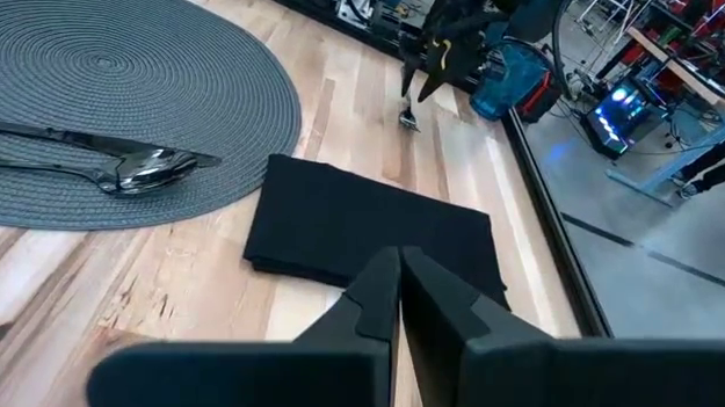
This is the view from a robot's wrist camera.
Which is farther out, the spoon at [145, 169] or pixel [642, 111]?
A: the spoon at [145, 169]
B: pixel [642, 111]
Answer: B
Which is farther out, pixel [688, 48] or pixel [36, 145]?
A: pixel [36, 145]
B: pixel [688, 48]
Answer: B
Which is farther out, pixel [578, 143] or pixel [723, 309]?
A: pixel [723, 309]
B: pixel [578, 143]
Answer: B
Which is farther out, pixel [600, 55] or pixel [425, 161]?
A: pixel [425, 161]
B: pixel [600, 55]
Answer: B
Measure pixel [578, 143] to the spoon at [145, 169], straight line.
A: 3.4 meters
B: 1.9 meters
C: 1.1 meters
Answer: A
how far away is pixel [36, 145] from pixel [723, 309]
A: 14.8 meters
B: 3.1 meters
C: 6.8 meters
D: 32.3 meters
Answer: B
